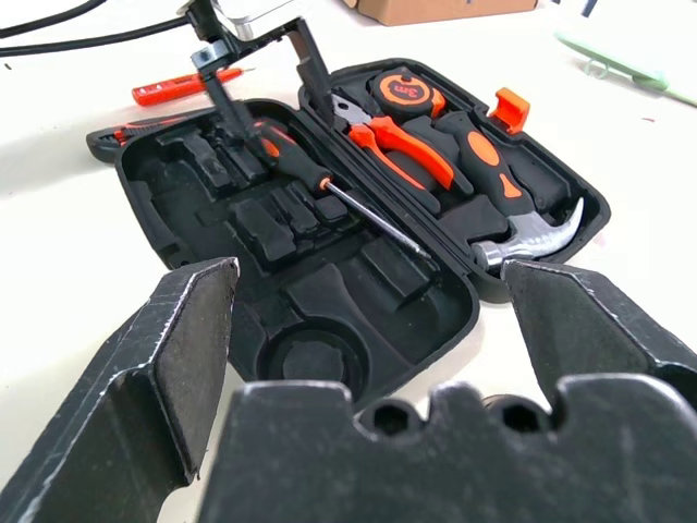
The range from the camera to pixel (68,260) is 0.28 m.
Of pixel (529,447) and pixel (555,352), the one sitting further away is pixel (555,352).
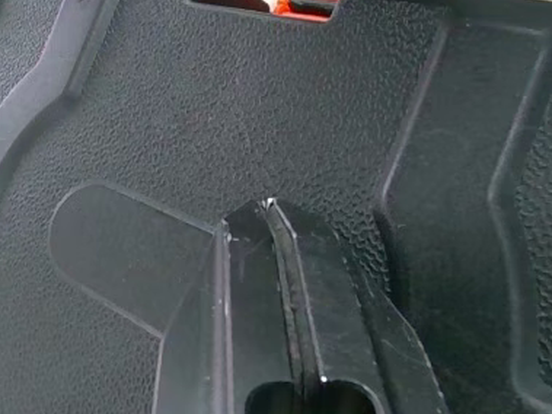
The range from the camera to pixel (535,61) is 0.11 m.
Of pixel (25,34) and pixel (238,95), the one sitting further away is pixel (25,34).
